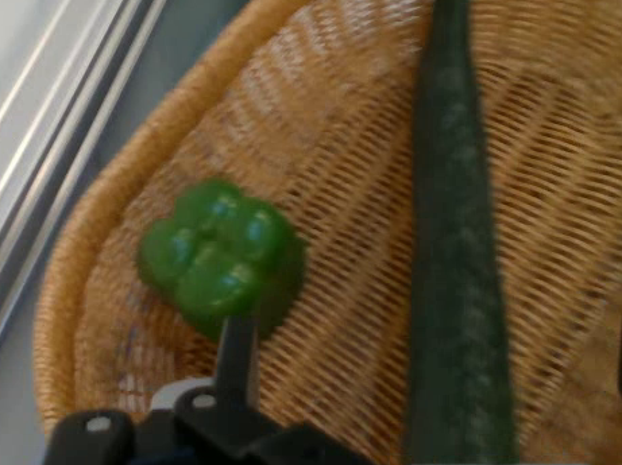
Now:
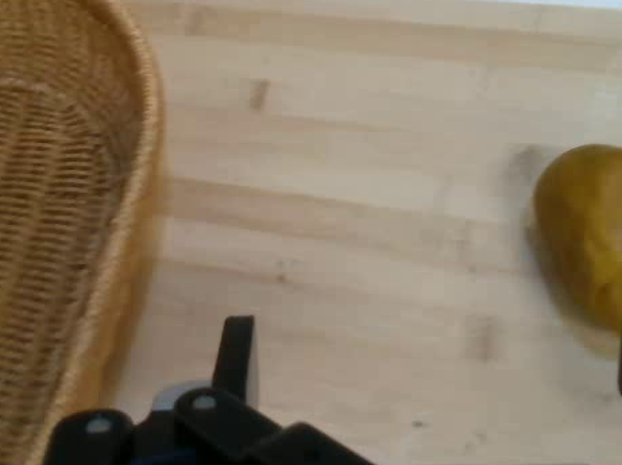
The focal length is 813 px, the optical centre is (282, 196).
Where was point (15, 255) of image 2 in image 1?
[519, 257]
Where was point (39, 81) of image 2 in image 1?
[577, 76]
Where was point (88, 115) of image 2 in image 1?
out of view
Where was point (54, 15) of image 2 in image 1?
out of view
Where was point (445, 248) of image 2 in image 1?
out of view
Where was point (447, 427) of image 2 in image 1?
out of view
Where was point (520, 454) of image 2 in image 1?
out of view
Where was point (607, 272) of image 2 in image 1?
out of view
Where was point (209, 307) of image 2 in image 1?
out of view
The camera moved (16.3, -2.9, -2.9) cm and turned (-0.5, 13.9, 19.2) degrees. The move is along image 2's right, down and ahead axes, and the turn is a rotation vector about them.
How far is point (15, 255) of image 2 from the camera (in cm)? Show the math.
Same point in image 1: (519, 257)
Lens distortion: small
With the camera's turn undone = (519, 257) rotated by (0.5, -13.9, -19.2) degrees = (324, 202)
Parallax in x = 324 - 15 = 309 px
Pixels from centre = 324 - 282 = 42 px
Depth = (focal length * move right - pixels from centre * move ahead) / parallax = (813 * 16.3 - 42 * (-2.9)) / 309 = (13251.9 - (-121.8)) / 309 = 13373.7 / 309 = 43.3 cm
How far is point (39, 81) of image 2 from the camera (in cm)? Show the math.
Same point in image 1: (577, 76)
Lens distortion: small
With the camera's turn undone = (577, 76) rotated by (0.5, -13.9, -19.2) degrees = (319, 21)
Parallax in x = 319 - 39 = 280 px
Pixels from centre = 319 - 282 = 37 px
Depth = (focal length * move right - pixels from centre * move ahead) / parallax = (813 * 16.3 - 37 * (-2.9)) / 280 = (13251.9 - (-107.3)) / 280 = 13359.2 / 280 = 47.7 cm
